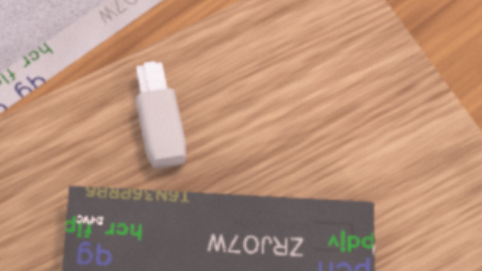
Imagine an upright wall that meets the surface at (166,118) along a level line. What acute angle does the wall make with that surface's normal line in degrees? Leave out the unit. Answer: 1
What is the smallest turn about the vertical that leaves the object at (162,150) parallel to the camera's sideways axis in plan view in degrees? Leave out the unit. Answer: 77
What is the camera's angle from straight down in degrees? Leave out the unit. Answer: 26
